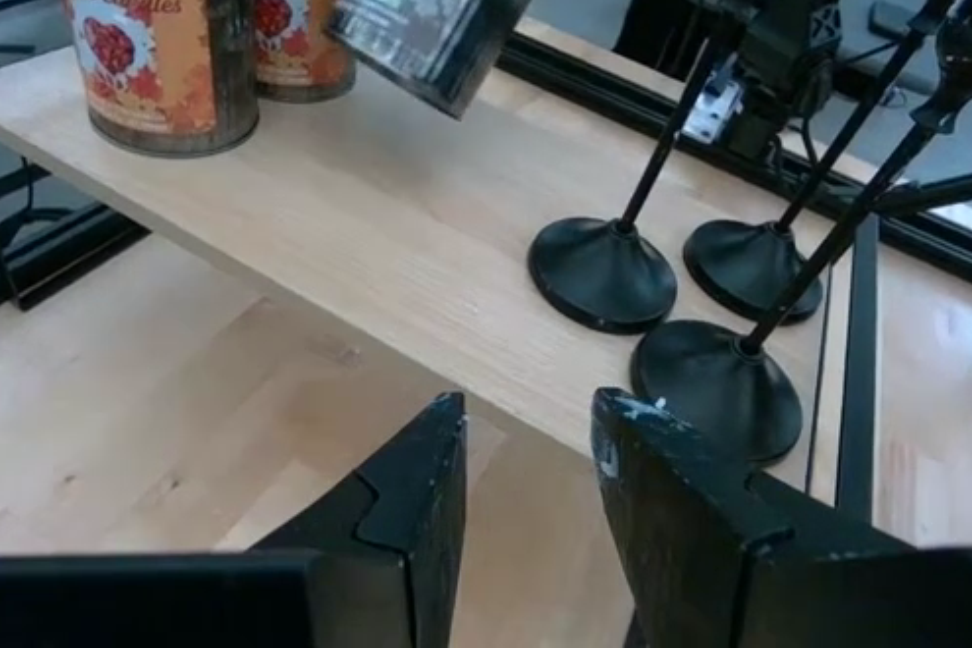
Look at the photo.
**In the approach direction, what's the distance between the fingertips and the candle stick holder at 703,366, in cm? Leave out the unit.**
12.1

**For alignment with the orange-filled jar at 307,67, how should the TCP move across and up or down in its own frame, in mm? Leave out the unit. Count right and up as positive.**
[-92, +57]

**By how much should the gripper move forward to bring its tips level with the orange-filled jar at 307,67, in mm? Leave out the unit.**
249

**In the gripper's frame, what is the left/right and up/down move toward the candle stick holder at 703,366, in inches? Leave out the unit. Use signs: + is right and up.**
[+3.1, -1.9]

